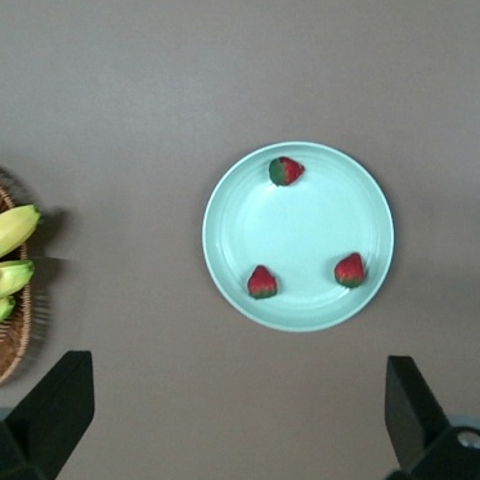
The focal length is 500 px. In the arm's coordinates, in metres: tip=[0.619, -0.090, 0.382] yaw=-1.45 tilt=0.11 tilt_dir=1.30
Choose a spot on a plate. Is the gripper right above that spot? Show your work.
Plate: pixel (297, 228)
Spot straight below the gripper: (298, 236)
Offset right in the image ≈ 0.000 m
Offset up in the image ≈ 0.009 m
Image right, in the arm's axes = (cos(yaw), sin(yaw)) = (cos(-1.45), sin(-1.45)) = (0.121, -0.993)
Image up, in the arm's axes = (-sin(yaw), cos(yaw)) = (0.993, 0.121)
Move = offset right × image right + offset up × image up = 0.000 × (0.121, -0.993) + 0.009 × (0.993, 0.121) = (0.009, 0.001) m
Target = tip + move = (0.619, -0.090) + (0.009, 0.001) = (0.628, -0.089) m
Distance to move = √(0.009² + 0.001²) = 0.009 m
Lined up (within 0.02 m)? 0.009 < 0.02, so yes
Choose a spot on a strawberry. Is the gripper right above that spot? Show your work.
Strawberry: pixel (283, 170)
Spot straight below the gripper: (298, 236)
Offset right in the image ≈ -0.011 m
Offset up in the image ≈ 0.072 m
Image right, in the arm's axes = (cos(yaw), sin(yaw)) = (cos(-1.45), sin(-1.45)) = (0.121, -0.993)
Image up, in the arm's axes = (-sin(yaw), cos(yaw)) = (0.993, 0.121)
Move = offset right × image right + offset up × image up = -0.011 × (0.121, -0.993) + 0.072 × (0.993, 0.121) = (0.070, 0.020) m
Target = tip + move = (0.619, -0.090) + (0.070, 0.020) = (0.689, -0.070) m
Distance to move = √(0.070² + 0.020²) = 0.073 m
Lined up (within 0.02 m)? 0.073 ≥ 0.02, so no
